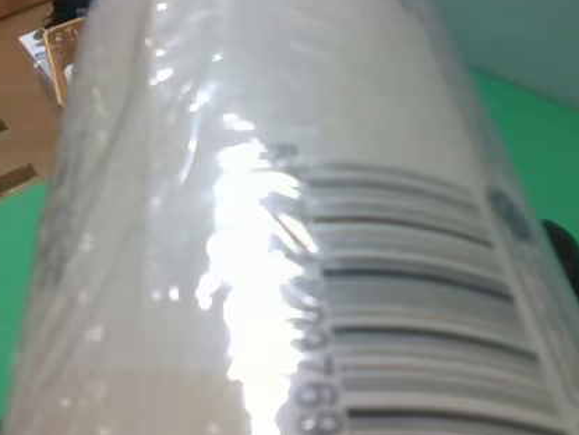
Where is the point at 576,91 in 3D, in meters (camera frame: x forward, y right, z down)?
(0.633, 0.212, -0.093)

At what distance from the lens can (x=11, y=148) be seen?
160.3 centimetres

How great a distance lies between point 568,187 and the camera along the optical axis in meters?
0.58

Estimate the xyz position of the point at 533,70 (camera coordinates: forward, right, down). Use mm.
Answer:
(662, 189, -114)

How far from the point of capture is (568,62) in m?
0.62

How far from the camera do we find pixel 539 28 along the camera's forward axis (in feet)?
2.06

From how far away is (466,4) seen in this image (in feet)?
2.26

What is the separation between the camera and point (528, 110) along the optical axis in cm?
67.0

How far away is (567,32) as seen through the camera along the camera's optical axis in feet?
1.99

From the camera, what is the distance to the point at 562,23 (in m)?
0.61

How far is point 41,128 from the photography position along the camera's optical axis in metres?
1.64
